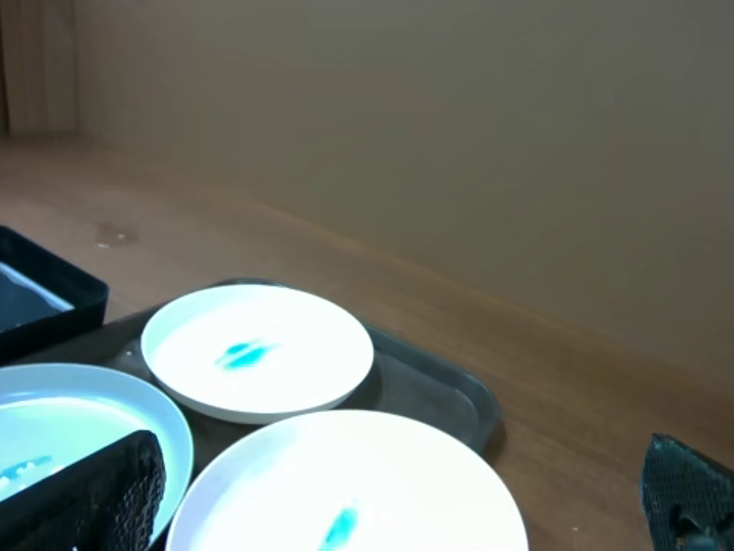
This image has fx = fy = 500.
Say whether the wet tray located at [418, 387] is left of the gripper. Answer in JSON. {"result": false}
Say whether the smeared plate located at [259, 352] is left of the gripper. Answer in JSON. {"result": true}
How far forward along the gripper's axis does the smeared plate located at [259, 352] sit relative to the gripper's fingertips, in centimetres? No need to be exact. Answer in JSON. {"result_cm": 29}
